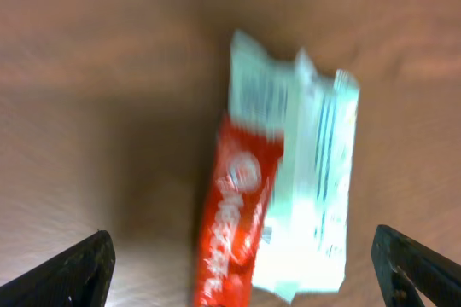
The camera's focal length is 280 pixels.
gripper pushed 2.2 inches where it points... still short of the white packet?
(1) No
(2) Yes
2

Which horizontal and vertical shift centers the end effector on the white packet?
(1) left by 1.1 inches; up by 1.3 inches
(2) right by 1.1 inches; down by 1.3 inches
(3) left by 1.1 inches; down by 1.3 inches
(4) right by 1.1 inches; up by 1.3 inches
4

